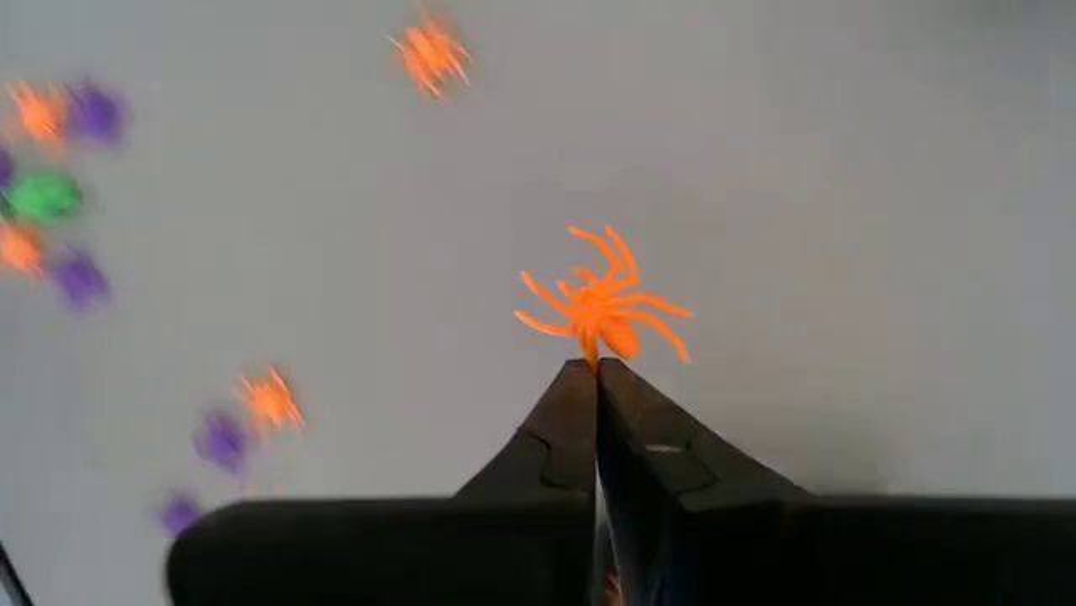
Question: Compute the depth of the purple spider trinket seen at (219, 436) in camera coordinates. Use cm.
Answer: 27.0 cm

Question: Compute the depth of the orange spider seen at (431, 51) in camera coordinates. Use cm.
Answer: 23.1 cm

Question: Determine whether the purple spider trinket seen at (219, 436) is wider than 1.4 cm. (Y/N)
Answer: Y

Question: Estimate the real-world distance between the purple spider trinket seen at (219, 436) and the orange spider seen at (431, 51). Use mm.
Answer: 210 mm

